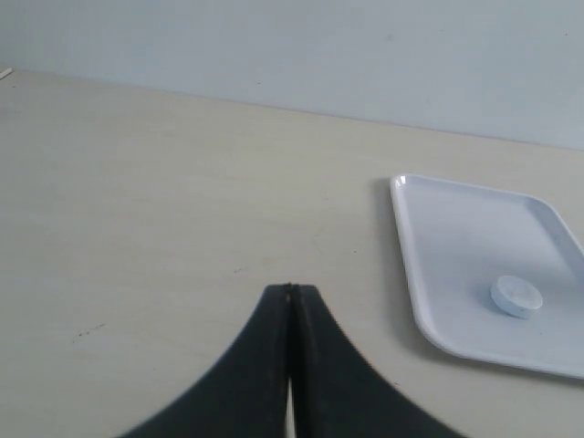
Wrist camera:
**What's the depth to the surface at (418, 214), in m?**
0.495 m from the camera.

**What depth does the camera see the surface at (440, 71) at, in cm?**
Depth: 65.3 cm.

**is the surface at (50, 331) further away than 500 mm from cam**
no

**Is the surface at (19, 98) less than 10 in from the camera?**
no

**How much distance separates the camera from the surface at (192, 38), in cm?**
Maybe 61.9 cm.

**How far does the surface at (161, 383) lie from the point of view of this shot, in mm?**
Approximately 291 mm.

